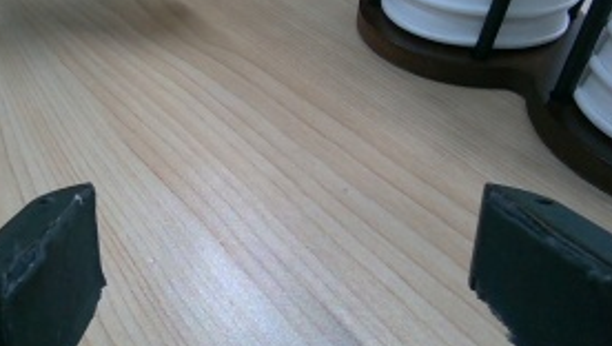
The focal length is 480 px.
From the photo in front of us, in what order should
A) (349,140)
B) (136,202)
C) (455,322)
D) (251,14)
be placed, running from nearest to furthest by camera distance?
(455,322) → (136,202) → (349,140) → (251,14)

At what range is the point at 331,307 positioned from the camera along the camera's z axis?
0.143m

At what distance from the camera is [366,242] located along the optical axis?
6.31 inches

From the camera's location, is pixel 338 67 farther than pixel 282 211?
Yes

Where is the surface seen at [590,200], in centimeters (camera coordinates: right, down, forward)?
(9.7, 1.0, 17.9)

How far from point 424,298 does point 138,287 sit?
0.282 ft

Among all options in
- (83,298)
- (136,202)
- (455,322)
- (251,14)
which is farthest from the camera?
(251,14)

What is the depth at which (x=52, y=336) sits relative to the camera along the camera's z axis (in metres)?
0.070

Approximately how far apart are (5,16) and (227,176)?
0.195 m

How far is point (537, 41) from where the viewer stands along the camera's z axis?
0.731 ft

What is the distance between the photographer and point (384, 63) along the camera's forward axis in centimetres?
23.7

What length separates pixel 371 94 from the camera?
8.64 inches

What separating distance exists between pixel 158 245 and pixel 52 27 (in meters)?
0.174

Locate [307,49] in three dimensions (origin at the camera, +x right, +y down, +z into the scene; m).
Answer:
(0.000, -0.062, 0.245)

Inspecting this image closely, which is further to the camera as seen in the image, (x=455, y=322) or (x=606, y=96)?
(x=606, y=96)

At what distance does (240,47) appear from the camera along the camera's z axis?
0.805 feet

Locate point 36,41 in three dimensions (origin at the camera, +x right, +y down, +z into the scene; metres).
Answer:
(-0.146, -0.072, 0.245)

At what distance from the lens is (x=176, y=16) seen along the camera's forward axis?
0.267 m

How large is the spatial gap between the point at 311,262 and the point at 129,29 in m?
0.177

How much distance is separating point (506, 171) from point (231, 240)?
0.343ft

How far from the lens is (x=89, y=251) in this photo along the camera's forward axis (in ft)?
0.281

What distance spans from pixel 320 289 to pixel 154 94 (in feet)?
0.402

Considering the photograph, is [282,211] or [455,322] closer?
[455,322]
